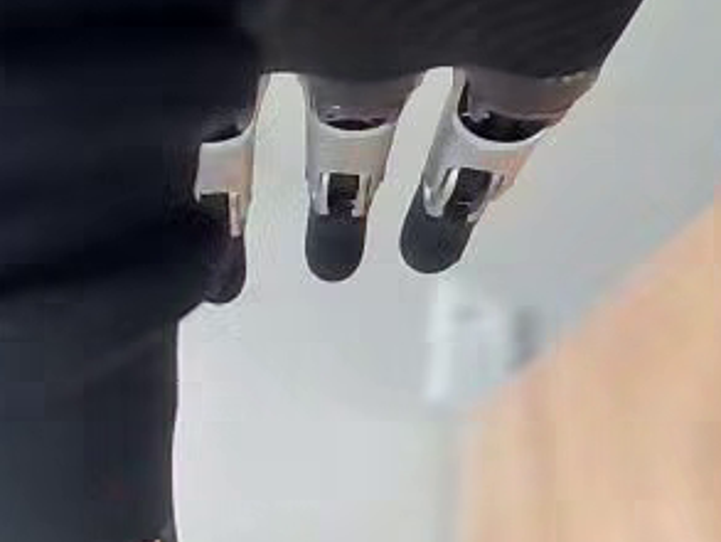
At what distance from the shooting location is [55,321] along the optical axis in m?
0.051

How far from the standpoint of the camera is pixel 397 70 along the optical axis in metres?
0.099

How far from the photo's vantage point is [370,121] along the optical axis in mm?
150

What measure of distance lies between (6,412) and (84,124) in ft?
0.068

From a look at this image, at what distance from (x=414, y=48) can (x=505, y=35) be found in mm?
11

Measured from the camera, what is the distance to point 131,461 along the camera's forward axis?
0.059 m

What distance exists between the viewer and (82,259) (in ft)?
0.175

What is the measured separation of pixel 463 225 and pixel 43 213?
0.145 m

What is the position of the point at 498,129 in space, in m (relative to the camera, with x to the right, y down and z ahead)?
(0.023, -0.024, 0.146)

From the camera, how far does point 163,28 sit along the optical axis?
2.33 inches

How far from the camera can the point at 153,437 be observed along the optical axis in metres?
0.063

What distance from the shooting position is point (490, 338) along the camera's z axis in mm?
848

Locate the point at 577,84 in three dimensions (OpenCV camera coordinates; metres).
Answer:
(0.028, -0.024, 0.115)

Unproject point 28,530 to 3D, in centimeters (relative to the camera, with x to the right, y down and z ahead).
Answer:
(-2.6, 2.0, 5.3)

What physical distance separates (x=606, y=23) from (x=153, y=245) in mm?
68

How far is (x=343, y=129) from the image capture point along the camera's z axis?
0.156 m
